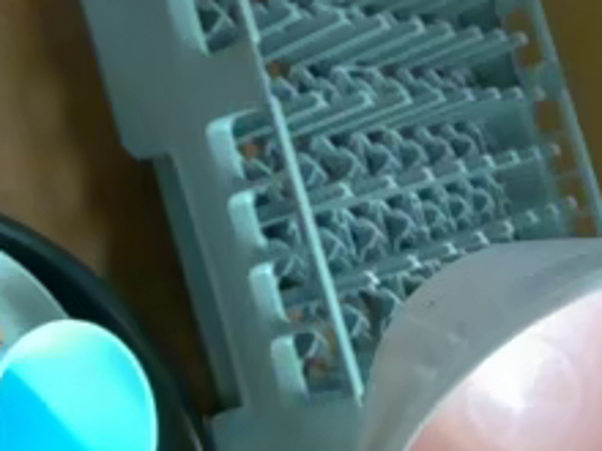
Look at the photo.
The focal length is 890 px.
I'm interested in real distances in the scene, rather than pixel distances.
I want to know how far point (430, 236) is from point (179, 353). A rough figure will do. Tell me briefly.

About 11 inches apart.

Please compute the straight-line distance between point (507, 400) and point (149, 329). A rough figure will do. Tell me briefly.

Close to 14 inches.

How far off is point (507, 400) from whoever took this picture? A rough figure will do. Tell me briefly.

Roughly 6 inches from the viewpoint.

